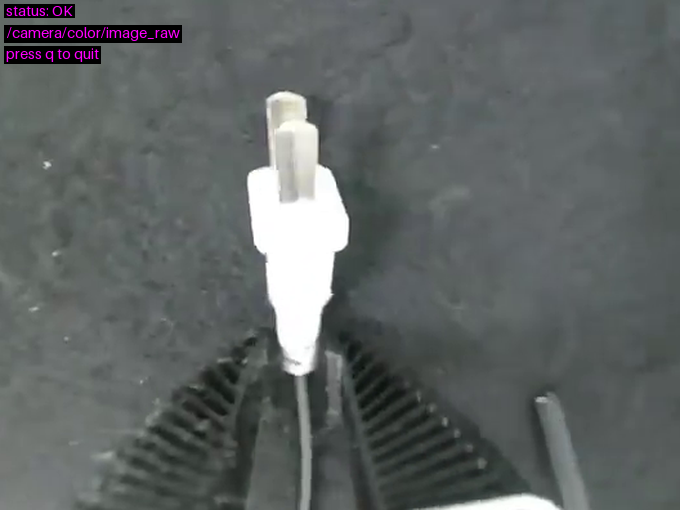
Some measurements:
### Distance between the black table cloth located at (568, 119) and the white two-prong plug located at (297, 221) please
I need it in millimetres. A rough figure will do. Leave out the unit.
52

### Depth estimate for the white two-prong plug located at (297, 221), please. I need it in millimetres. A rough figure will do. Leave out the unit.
93

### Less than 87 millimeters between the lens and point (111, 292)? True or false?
False

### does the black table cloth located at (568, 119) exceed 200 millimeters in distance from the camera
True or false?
False

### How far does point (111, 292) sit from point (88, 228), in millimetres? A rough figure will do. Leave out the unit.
14

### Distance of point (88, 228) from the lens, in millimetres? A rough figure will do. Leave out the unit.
114

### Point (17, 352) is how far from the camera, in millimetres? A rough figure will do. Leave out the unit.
127

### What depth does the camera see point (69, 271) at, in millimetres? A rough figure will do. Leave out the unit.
118

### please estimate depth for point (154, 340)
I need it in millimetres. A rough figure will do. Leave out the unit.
126

